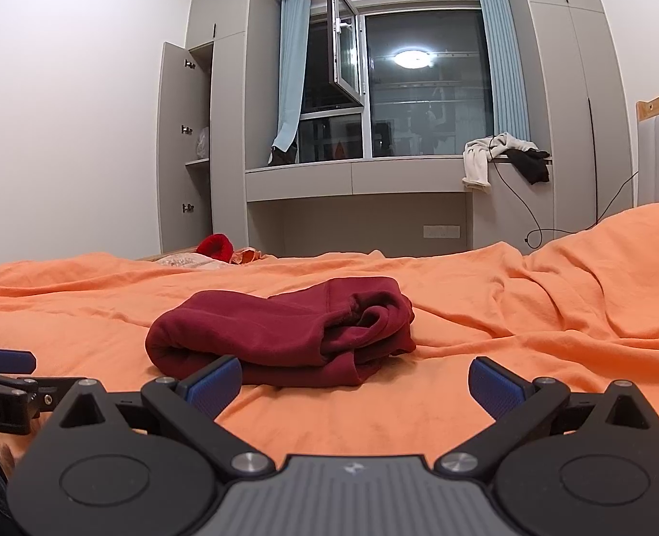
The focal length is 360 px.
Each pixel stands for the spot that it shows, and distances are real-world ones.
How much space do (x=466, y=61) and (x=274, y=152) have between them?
1732mm

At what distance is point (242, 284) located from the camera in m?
0.710

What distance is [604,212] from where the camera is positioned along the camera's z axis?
1.535m

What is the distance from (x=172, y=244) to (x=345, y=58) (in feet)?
5.798

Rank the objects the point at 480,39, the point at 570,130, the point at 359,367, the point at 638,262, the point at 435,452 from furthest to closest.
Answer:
the point at 480,39 > the point at 570,130 > the point at 638,262 > the point at 359,367 > the point at 435,452

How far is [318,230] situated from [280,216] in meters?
0.303

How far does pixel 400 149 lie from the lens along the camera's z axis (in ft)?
8.660

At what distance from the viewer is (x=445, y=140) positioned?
254.8 cm

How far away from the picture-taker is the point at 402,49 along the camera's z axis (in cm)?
248.1

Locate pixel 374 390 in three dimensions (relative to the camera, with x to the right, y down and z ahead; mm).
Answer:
(37, 102, 283)

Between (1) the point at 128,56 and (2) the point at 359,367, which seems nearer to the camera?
(2) the point at 359,367

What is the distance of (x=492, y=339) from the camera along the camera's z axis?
34.6cm

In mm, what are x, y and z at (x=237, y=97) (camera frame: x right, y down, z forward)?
(-618, -1122, 2106)

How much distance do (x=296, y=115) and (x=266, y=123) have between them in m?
0.215

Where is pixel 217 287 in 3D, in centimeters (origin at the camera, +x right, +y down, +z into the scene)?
(-22.7, 3.9, 69.9)

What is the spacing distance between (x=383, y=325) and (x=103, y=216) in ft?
6.579

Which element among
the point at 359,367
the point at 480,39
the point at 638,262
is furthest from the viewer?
the point at 480,39

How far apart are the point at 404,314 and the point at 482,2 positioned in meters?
2.766

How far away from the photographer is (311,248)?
2.650m

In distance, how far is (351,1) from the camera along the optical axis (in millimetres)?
2195

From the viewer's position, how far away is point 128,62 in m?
1.731

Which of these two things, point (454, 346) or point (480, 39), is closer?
point (454, 346)

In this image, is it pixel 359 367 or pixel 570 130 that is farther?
pixel 570 130
